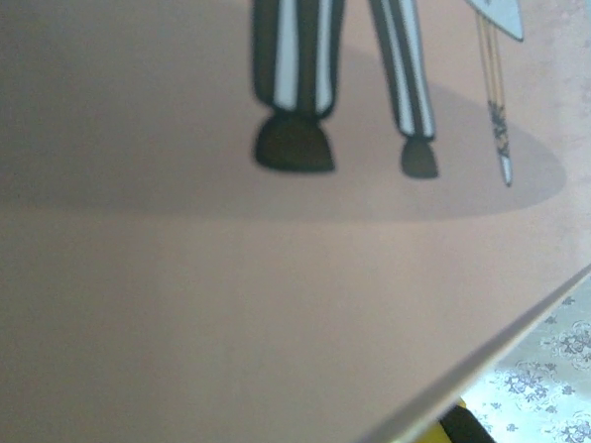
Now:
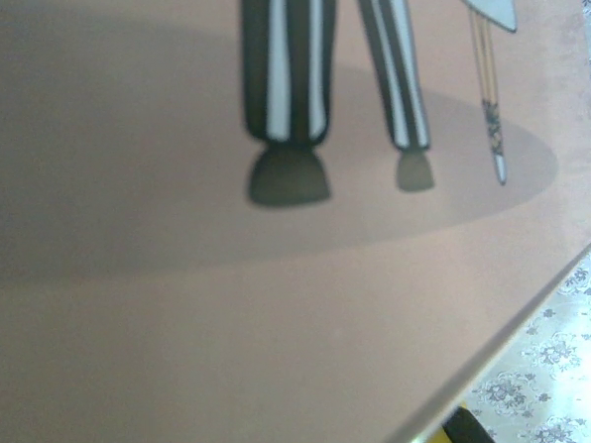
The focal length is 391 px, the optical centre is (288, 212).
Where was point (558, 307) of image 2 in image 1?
out of view
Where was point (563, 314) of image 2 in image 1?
out of view
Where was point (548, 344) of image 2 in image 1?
out of view
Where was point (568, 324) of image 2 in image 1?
out of view
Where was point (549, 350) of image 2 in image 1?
out of view
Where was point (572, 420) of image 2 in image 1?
out of view
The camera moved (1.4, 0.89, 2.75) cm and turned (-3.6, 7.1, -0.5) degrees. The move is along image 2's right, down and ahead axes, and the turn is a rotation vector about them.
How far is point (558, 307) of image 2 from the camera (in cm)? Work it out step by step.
Match in image 1: out of view, so can't triangulate
Depth ≈ 50.5 cm
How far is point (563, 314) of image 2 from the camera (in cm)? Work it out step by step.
Match in image 1: out of view, so can't triangulate
Depth ≈ 50.5 cm
